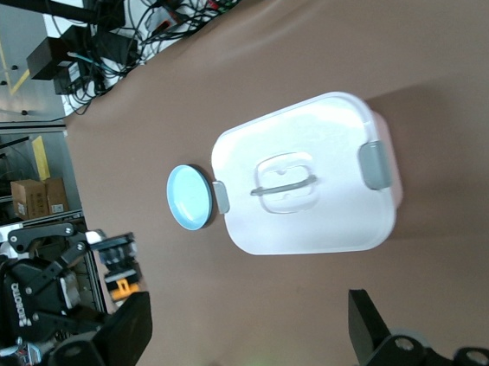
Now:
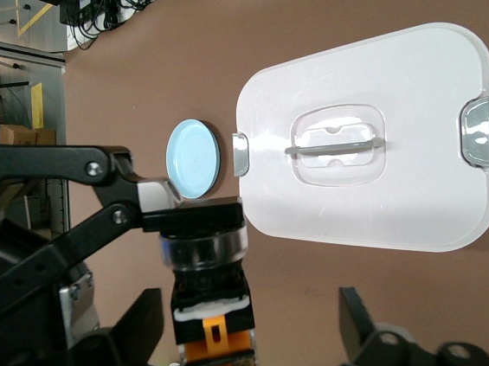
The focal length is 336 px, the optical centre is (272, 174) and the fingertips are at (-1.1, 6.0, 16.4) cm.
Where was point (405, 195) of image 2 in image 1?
[336, 214]
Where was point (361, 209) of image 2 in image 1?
[310, 227]
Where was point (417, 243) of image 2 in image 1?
[351, 245]
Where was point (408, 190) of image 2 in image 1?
[337, 210]
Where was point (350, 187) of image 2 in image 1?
[301, 212]
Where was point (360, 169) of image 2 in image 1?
[305, 198]
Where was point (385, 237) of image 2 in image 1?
[330, 244]
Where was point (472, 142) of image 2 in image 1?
[368, 173]
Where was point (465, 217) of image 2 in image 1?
[374, 224]
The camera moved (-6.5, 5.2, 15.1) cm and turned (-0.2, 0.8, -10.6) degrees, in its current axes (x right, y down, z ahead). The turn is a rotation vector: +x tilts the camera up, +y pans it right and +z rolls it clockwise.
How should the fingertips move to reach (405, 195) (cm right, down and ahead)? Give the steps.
Same point in image 1: (336, 214)
Lens distortion: small
With the camera's turn undone = (336, 214) rotated by (0.2, -0.8, 10.6) degrees = (323, 223)
Parallax in x = 323 - 405 = -82 px
Pixels from centre = 323 - 272 = 51 px
Depth = (focal length * move right - pixels from centre * move ahead) / parallax = (336 * (-6.5) - 51 * 15.1) / (-82) = (-2184 - 770.1) / (-82) = -2954.1 / (-82) = 36.0 cm
Right of the camera: about 14.4 cm
Down from the camera: about 2.3 cm
From the fingertips = (right, down, depth) - fingertips = (14.4, 2.3, 36.0) - (-1.1, 6.0, 16.4) = (15.5, -3.7, 19.6) cm
Would the fingertips close on that exact spot? no
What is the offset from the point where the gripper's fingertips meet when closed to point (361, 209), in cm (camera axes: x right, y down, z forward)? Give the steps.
Same point in image 1: (310, 227)
Lens distortion: small
With the camera's turn undone = (310, 227) rotated by (0.2, -0.8, 10.6) degrees = (295, 231)
Parallax in x = 295 - 361 = -66 px
Pixels from centre = 295 - 272 = 23 px
Depth = (focal length * move right - pixels from centre * move ahead) / parallax = (336 * (-6.5) - 23 * 15.1) / (-66) = (-2184 - 347.3) / (-66) = -2531.3 / (-66) = 38.4 cm
Right of the camera = (x - centre x) * depth / focal length = (361 - 272) * 38.4 / 336 = 10.2 cm
Down from the camera = (y - centre y) * depth / focal length = (209 - 174) * 38.4 / 336 = 4.0 cm
From the fingertips = (right, down, depth) - fingertips = (10.2, 4.0, 38.4) - (-1.1, 6.0, 16.4) = (11.3, -2.0, 22.0) cm
Would the fingertips close on that exact spot? no
